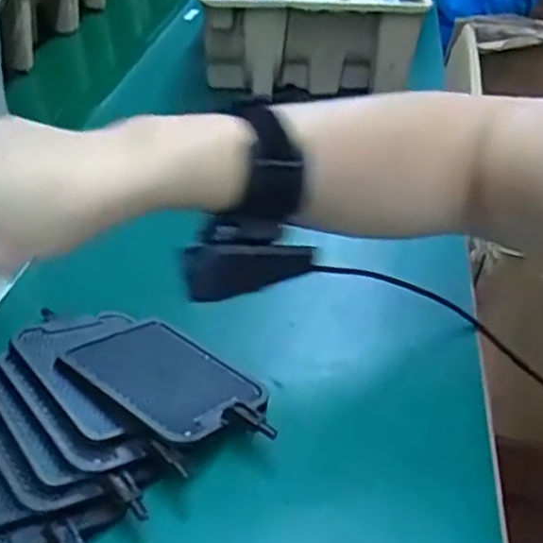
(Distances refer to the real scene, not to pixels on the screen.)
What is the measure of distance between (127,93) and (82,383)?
0.462m

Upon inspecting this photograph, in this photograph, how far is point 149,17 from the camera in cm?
112.7

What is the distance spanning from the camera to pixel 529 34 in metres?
0.802

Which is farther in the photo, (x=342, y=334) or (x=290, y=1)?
(x=290, y=1)

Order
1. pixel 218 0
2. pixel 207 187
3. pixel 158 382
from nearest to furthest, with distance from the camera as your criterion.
pixel 207 187, pixel 158 382, pixel 218 0

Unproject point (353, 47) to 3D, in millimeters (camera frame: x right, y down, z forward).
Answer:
(82, -224, 675)

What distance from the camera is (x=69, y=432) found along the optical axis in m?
0.341

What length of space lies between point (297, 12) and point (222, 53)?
0.289ft

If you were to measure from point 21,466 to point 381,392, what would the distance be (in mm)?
209

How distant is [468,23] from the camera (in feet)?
2.570

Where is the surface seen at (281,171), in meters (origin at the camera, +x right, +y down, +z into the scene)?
(0.005, -0.047, 0.317)

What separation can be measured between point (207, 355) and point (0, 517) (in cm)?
14.5

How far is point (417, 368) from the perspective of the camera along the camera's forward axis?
1.438ft

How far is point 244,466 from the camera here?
361 millimetres

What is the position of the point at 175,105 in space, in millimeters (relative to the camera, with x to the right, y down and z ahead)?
(-101, -174, 716)

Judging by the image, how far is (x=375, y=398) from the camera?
1.380ft

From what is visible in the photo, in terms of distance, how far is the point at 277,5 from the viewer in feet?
2.062

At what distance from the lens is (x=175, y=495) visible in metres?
0.348

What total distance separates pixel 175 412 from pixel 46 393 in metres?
0.066

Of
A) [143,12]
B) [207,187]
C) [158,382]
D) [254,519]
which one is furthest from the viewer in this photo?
[143,12]

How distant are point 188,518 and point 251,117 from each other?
0.196m

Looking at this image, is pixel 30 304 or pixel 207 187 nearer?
pixel 207 187

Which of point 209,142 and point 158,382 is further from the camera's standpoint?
point 158,382
